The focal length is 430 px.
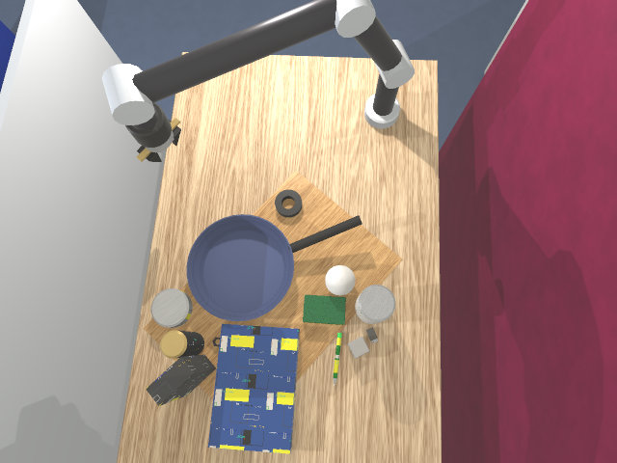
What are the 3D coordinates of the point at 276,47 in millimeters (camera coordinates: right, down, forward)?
(-51, -290, 682)

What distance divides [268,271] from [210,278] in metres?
0.134

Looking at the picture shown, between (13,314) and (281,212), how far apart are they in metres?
0.585

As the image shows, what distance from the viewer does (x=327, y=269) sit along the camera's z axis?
3.262 feet

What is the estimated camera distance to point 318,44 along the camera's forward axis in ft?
6.795

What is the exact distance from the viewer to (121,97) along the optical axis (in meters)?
0.659

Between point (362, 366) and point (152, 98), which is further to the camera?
point (362, 366)

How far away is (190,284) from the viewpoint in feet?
3.128

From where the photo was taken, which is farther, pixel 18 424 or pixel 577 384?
pixel 18 424

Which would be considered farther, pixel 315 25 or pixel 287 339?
pixel 287 339

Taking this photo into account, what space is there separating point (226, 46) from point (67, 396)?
92.1cm

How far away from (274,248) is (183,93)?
0.483 meters

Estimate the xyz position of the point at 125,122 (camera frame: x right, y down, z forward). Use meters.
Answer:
(-0.297, -0.176, 0.702)

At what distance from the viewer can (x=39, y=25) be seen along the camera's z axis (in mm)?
892

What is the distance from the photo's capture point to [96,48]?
1108 mm

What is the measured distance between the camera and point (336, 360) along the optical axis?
934 mm

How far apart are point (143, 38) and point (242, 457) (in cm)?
198.4

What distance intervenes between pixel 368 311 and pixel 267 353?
23.7cm

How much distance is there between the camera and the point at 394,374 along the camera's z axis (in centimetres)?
93.3

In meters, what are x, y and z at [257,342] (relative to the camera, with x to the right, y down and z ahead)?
(-0.108, 0.238, 0.924)

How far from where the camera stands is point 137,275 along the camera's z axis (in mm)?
1415
